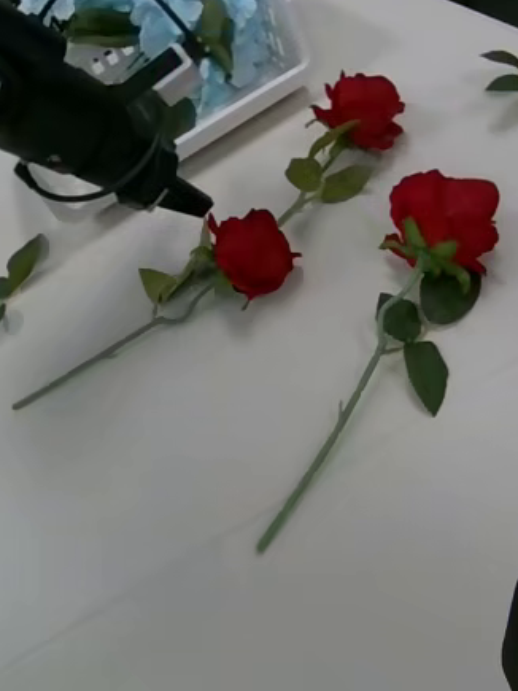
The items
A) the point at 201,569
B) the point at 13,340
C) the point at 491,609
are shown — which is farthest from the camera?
the point at 13,340

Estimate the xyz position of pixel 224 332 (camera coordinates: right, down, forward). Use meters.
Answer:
(-0.031, -0.012, 0.558)

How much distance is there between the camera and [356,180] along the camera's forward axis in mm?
594

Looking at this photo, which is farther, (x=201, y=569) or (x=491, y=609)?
(x=201, y=569)

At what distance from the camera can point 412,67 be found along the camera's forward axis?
0.680 meters

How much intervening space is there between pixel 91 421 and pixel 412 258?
1.010 feet

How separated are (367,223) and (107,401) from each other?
0.286m

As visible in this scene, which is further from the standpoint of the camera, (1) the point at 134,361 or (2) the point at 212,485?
(1) the point at 134,361

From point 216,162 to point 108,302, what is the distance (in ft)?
0.705

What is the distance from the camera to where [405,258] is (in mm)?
510

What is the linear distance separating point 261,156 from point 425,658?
1.681 feet

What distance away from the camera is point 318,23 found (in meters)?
0.818

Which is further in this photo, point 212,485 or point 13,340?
point 13,340

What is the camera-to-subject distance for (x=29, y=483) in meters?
0.541

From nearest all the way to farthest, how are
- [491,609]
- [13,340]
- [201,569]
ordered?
[491,609]
[201,569]
[13,340]

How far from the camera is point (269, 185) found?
2.151ft

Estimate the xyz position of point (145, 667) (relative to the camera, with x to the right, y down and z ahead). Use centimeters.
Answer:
(-7.4, 20.7, 41.7)

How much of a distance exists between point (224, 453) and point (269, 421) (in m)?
0.042

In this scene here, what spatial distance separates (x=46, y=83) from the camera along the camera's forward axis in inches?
17.24

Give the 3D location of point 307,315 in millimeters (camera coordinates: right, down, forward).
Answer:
(41, -27, 534)

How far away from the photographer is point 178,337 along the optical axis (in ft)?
1.885

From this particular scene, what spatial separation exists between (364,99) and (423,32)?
0.677 feet

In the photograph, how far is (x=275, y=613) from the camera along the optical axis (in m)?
0.407
